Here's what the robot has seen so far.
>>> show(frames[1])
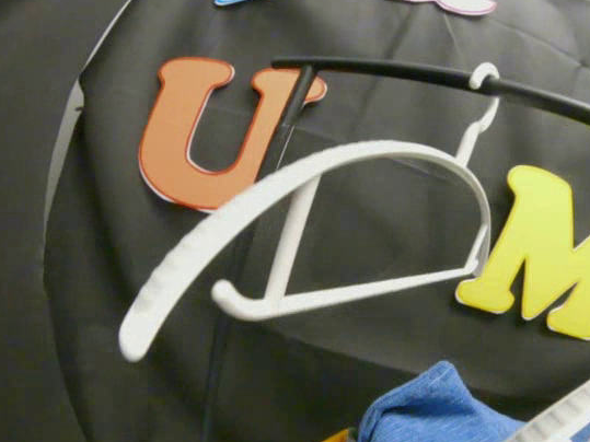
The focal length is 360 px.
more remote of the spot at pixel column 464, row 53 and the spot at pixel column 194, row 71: the spot at pixel column 194, row 71
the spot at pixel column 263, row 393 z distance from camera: 22.1 inches
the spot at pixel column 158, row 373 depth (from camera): 25.0 inches
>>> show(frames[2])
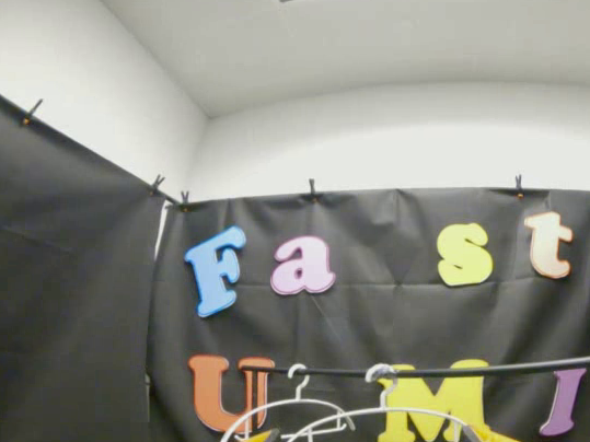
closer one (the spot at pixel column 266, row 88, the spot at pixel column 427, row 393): the spot at pixel column 427, row 393
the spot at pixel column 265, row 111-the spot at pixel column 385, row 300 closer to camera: the spot at pixel column 385, row 300
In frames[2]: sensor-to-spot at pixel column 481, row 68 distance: 77.7 inches
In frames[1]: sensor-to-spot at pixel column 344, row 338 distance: 20.3 inches
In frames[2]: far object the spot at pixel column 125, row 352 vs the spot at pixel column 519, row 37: the spot at pixel column 519, row 37
